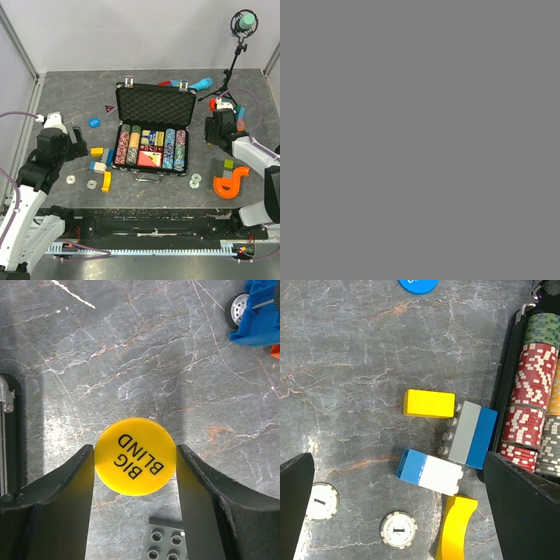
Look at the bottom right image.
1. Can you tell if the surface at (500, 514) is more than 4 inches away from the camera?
yep
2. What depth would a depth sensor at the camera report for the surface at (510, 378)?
12.9 inches
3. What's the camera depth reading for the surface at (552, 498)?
3.5 inches
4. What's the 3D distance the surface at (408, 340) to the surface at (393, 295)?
2.2 inches
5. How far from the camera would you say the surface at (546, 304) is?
13.1 inches
